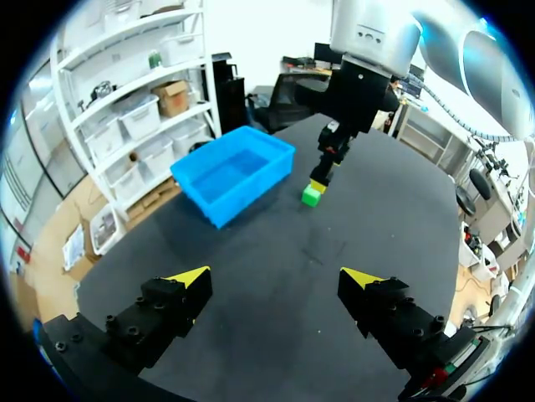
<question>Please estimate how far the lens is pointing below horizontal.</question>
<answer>50°</answer>
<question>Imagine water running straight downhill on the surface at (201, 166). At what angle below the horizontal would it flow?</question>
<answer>85°</answer>
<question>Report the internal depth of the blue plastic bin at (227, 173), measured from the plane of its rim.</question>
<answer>69 mm</answer>
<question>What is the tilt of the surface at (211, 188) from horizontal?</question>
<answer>3°</answer>
